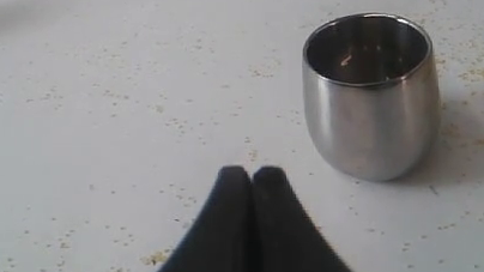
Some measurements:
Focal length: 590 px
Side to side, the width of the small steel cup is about 7 cm.
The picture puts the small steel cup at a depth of 28 cm.
